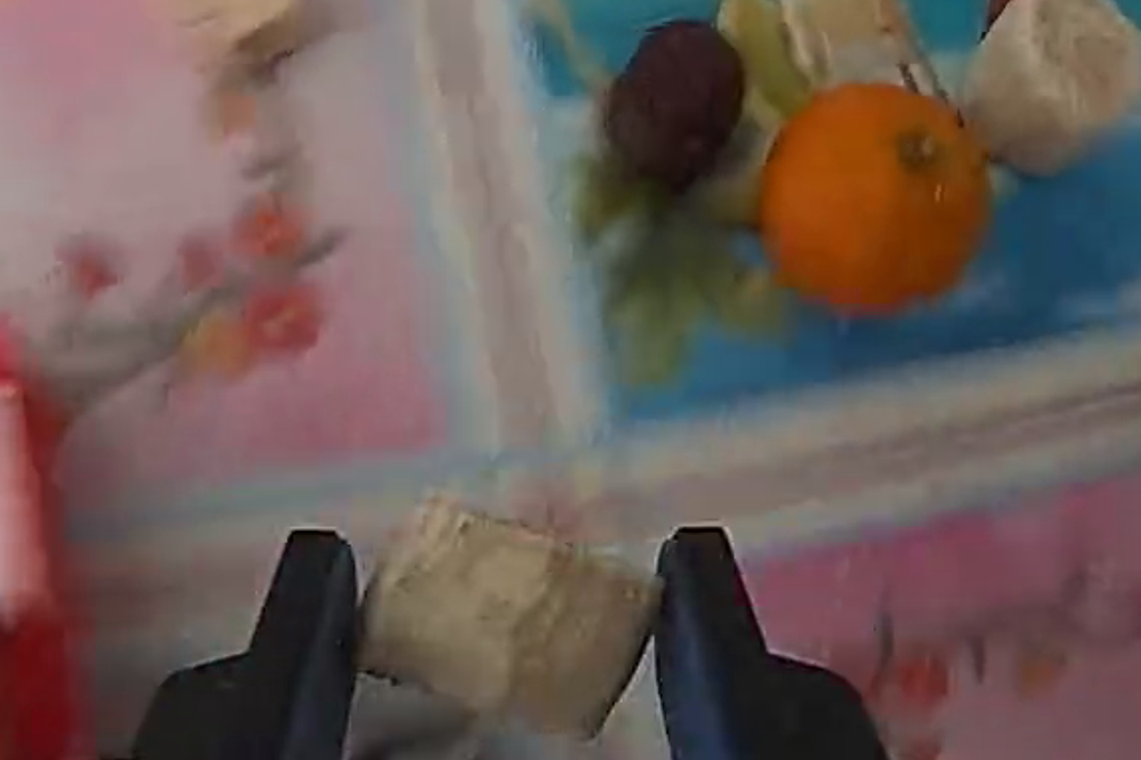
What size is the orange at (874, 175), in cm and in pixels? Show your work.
Real size ≈ 3.1 cm
Endpoints: (874, 84), (874, 312)
Size in pixels = 312 − 84 = 228 px
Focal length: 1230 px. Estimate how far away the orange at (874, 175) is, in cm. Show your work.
Distance from the camera = focal length × real size ÷ size in pixels = 1230 × 3.1 ÷ 228 = 16.7 cm
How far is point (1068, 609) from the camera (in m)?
0.164
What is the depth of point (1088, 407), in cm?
17.5
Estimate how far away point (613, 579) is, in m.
0.106
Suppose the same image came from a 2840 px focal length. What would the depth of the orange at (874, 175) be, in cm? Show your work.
Distance from the camera = focal length × real size ÷ size in pixels = 2840 × 3.1 ÷ 228 = 38.6 cm
